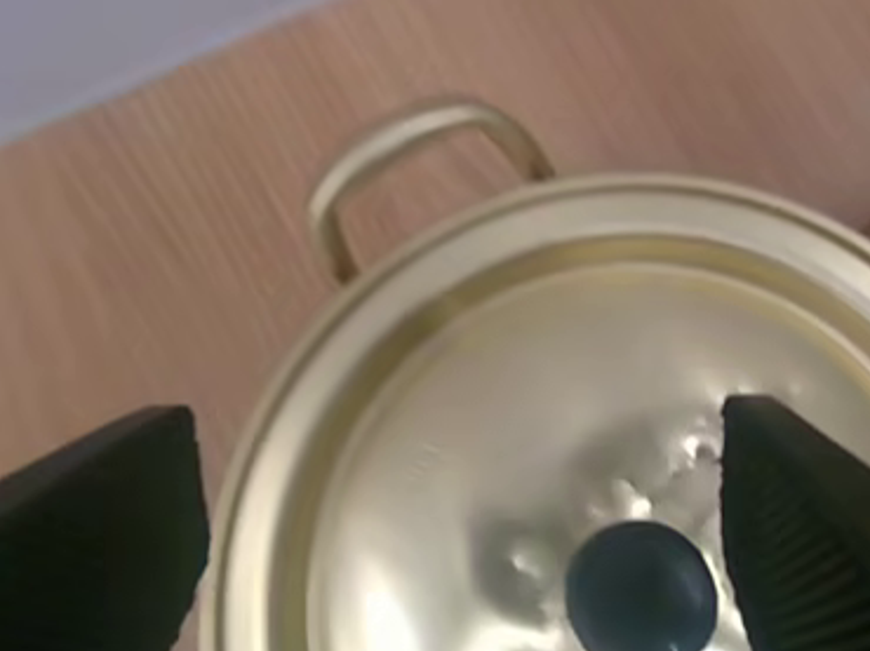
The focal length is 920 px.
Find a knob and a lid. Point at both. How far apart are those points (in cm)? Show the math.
Knob: at (640, 600), depth: about 15.4 cm
Lid: at (483, 492), depth: about 18.9 cm
Difference in the image plane: about 3.1 cm
Depth difference = 18.9 - 15.4 = 3.5 cm
Straight-line distance = sqrt(difference in the image plane^2 + depth difference^2) = sqrt(3.1^2 + 3.5^2) = 4.7 cm
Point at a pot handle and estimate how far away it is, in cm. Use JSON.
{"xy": [407, 130], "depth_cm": 19.0}
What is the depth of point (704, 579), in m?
0.157
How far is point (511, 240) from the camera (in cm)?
20.1
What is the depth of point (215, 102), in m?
0.295
